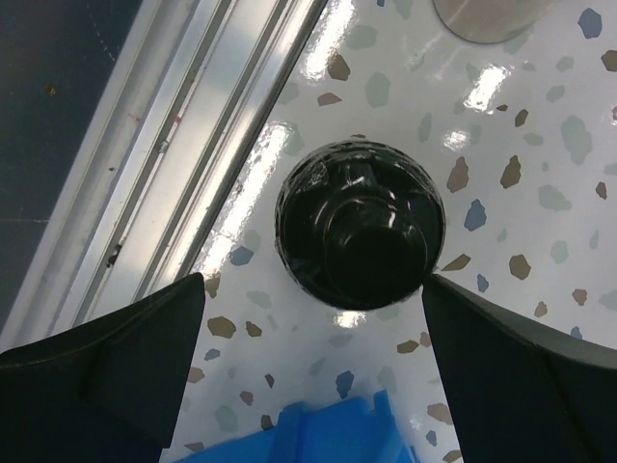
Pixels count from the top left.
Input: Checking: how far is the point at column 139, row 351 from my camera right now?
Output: 9.7cm.
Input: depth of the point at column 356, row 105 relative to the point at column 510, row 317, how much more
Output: 12.5cm.
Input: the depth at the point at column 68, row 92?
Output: 22.3cm.
